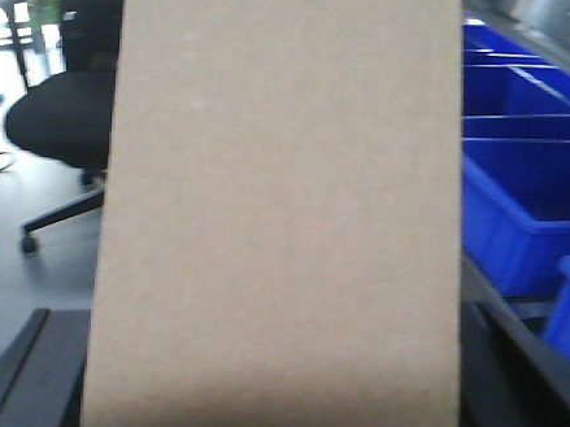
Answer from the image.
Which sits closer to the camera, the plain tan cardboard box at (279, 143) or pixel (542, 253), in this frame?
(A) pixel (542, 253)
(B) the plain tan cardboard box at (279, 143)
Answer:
B
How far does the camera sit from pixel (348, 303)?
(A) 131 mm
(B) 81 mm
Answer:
B
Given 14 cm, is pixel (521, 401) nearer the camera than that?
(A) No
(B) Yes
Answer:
B
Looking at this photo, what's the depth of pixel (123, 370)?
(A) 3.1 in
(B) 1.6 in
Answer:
A
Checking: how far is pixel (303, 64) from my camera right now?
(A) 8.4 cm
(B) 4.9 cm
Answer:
A
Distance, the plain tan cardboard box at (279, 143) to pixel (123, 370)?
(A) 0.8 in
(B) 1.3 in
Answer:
B
